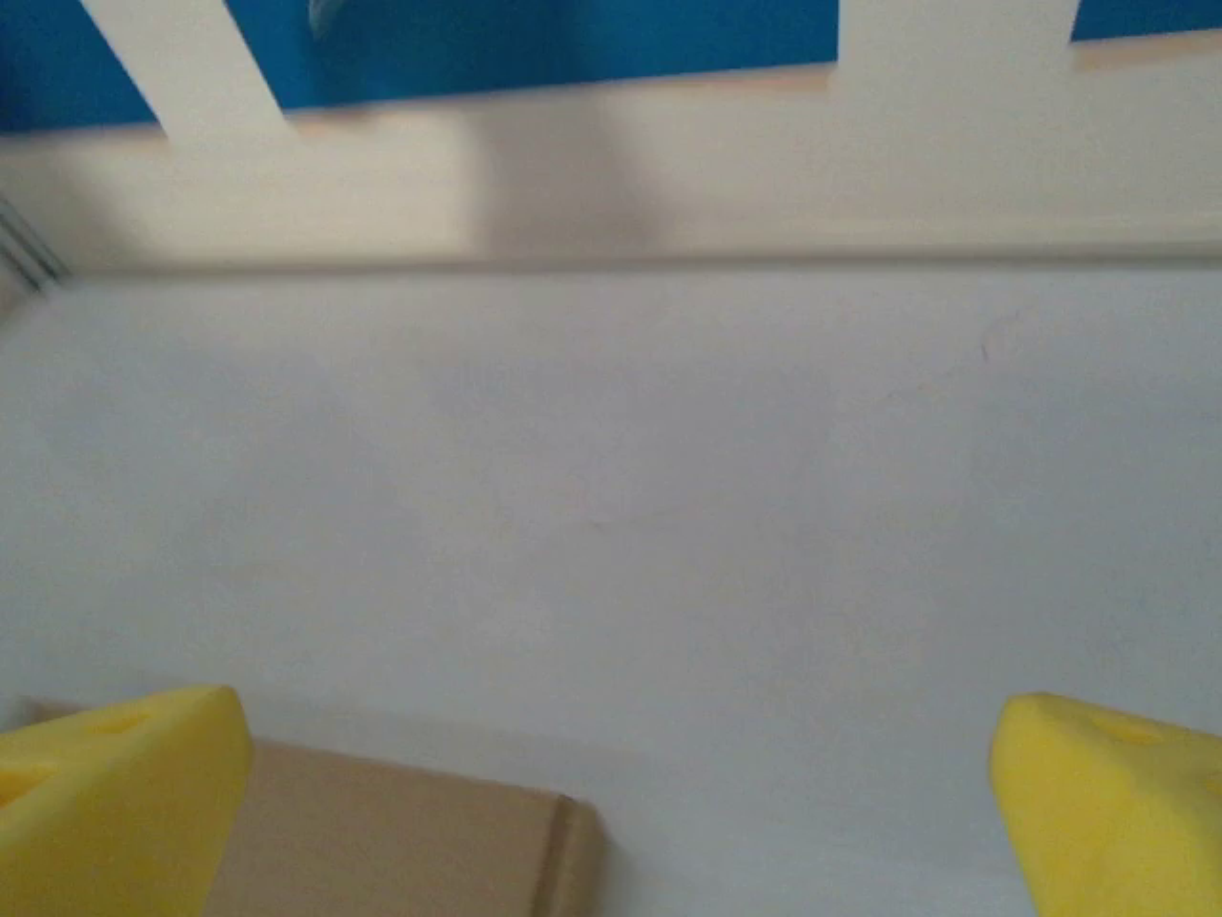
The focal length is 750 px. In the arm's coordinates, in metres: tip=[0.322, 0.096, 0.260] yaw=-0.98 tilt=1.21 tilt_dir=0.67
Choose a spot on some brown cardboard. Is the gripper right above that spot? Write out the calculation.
Brown cardboard: at (346, 835)
Going straight down, the gripper lands: below the image
Offset right in the image ≈ -0.142 m
Offset up in the image ≈ 0.045 m
Image right, in the arm's axes = (cos(yaw), sin(yaw)) = (cos(-0.98), sin(-0.98)) = (0.557, -0.830)
Image up, in the arm's axes = (-sin(yaw), cos(yaw)) = (0.830, 0.557)
Move = offset right × image right + offset up × image up = -0.142 × (0.557, -0.830) + 0.045 × (0.830, 0.557) = (-0.042, 0.143) m
Target = tip + move = (0.322, 0.096) + (-0.042, 0.143) = (0.280, 0.239) m
Distance to move = √((-0.042)² + 0.143²) = 0.149 m
Lined up (within 0.02 m)? 0.149 ≥ 0.02, so no
